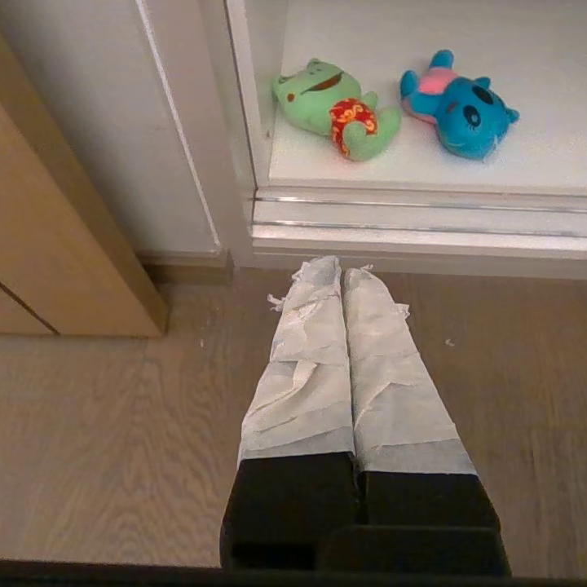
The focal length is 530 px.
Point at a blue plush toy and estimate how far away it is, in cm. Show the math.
Position in the image: (450, 100)
Opposite edges: (426, 73), (498, 143)
Size in the image = sqrt((498 - 426)**2 + (143 - 73)**2) = 100 px
Real size ~ 14.8 cm
Distance from the camera = focal length * real size / size in the image = 530 * 14.8 / 100 = 78.4 cm
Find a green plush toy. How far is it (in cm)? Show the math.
Position in the image: (327, 107)
Opposite edges: (286, 76), (387, 144)
Size in the image = sqrt((387 - 286)**2 + (144 - 76)**2) = 122 px
Real size ~ 17.9 cm
Distance from the camera = focal length * real size / size in the image = 530 * 17.9 / 122 = 77.8 cm
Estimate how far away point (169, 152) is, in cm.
57.8
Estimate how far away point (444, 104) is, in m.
0.74
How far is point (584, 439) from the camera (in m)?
0.69
